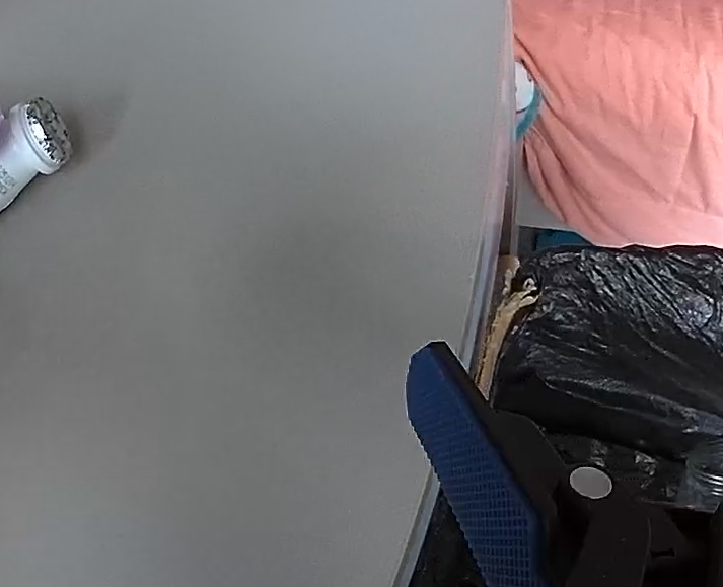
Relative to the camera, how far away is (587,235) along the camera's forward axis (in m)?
0.89

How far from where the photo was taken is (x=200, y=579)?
15.6 centimetres

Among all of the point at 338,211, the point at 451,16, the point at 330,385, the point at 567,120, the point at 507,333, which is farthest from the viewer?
the point at 567,120

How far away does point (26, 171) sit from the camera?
0.738 ft

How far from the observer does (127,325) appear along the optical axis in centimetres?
20.4

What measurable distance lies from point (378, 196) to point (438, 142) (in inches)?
1.29

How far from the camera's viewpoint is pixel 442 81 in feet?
0.80

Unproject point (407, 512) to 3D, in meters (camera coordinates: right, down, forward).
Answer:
(0.015, 0.058, 0.161)

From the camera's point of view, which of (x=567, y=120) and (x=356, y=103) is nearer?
(x=356, y=103)

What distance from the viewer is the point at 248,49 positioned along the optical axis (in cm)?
27.7

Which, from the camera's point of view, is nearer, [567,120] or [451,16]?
[451,16]

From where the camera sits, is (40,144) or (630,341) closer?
(40,144)

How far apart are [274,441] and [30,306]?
0.11 meters

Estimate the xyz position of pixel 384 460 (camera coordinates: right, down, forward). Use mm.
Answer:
(8, 46, 169)

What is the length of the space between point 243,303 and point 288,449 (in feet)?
0.18

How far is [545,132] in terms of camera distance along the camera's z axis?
0.77 meters

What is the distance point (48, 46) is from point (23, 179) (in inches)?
5.85

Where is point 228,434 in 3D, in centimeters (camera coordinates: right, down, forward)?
(-3.7, 4.2, 17.9)

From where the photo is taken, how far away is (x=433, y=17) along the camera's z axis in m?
0.27

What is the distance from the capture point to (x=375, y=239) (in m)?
0.21

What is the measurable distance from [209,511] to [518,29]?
68.9 centimetres

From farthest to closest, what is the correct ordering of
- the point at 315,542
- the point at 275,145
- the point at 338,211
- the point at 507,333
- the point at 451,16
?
the point at 507,333
the point at 451,16
the point at 275,145
the point at 338,211
the point at 315,542

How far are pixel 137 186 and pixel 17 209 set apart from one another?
0.202 ft
